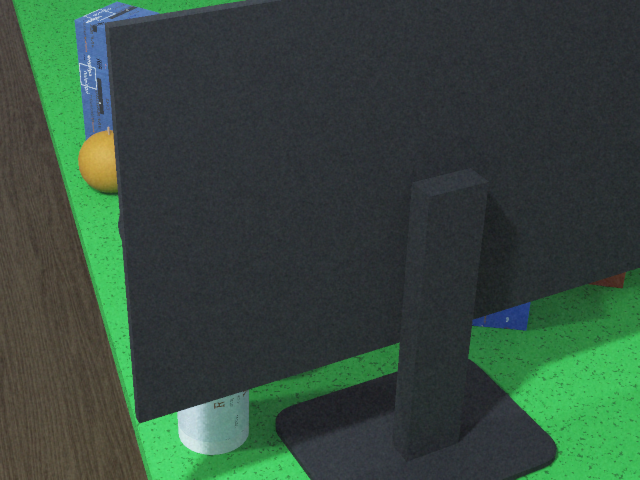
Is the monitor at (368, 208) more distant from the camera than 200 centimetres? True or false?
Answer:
false
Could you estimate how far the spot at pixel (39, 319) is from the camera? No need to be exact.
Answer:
257 centimetres
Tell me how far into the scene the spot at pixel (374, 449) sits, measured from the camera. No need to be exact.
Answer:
103 centimetres
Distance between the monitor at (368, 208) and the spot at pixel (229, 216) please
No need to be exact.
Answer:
12 centimetres
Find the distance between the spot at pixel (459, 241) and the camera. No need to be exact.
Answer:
91 centimetres
